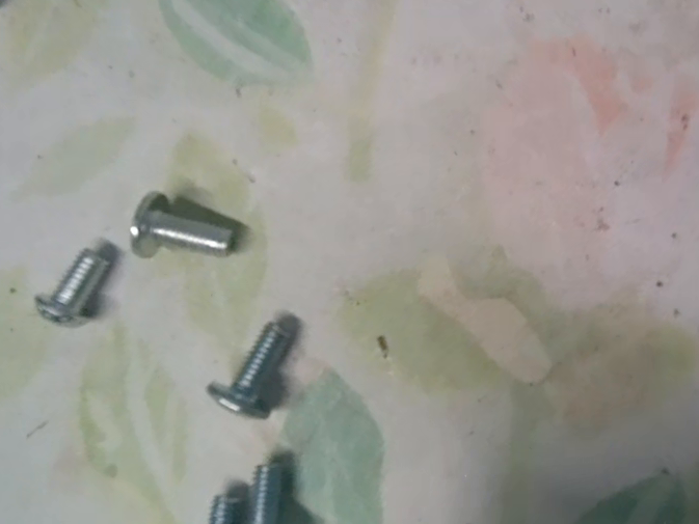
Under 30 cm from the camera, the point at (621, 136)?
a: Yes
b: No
a
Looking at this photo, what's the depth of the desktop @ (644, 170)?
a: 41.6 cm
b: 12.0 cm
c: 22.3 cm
b
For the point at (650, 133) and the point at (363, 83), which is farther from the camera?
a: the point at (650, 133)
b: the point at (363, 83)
b
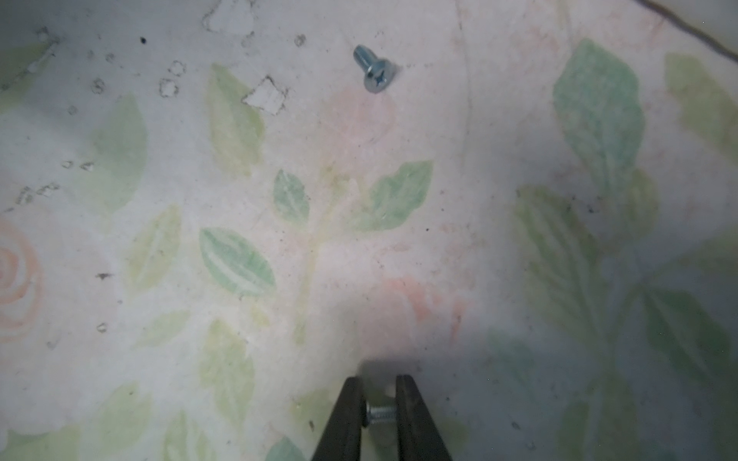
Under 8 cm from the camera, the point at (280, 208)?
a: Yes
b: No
b
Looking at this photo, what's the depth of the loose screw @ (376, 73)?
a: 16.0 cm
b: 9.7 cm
b
